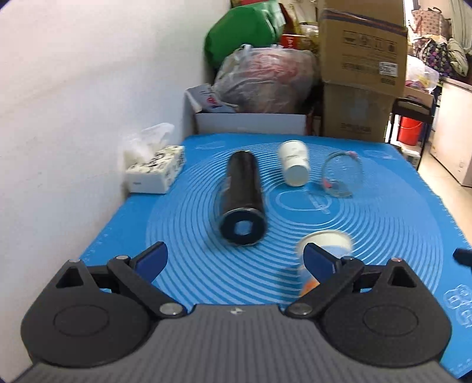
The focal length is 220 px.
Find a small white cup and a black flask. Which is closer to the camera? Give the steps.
Small white cup: pixel (293, 166), depth ≈ 39.8 cm
Black flask: pixel (242, 200), depth ≈ 29.0 cm
Depths: 29.0 < 39.8
Answer: black flask
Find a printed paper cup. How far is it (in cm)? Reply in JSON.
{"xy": [324, 240], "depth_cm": 22.1}
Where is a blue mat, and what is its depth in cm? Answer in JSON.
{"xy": [383, 224], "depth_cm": 31.3}
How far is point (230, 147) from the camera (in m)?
0.605
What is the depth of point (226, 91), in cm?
71.0
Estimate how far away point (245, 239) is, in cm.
29.7
